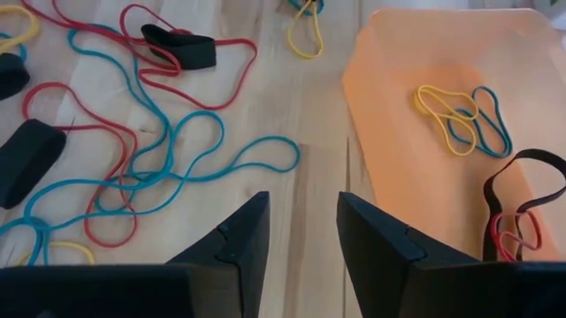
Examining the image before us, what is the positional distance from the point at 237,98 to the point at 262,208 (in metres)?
0.166

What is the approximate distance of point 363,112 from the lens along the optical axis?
238 mm

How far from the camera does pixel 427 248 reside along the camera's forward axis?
0.066m

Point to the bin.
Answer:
(416, 168)

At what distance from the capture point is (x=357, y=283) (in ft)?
0.286

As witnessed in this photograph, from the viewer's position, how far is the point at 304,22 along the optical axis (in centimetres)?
27.8

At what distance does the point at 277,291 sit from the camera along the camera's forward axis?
0.201 meters

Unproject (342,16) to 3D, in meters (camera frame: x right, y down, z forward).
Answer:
(0.061, -0.143, 0.291)

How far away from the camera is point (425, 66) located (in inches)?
11.57

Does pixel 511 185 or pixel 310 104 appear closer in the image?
pixel 310 104

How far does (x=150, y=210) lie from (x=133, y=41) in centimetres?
13.6

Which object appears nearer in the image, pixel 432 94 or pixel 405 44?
pixel 405 44

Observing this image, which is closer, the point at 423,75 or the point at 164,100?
the point at 164,100

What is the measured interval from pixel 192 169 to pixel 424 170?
19.7 centimetres

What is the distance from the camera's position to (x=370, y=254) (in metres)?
0.079

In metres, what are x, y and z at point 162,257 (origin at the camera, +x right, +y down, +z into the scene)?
(-0.080, 0.066, 0.191)

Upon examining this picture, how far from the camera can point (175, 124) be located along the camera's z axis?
8.65 inches

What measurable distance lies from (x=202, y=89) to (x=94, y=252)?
13.8cm
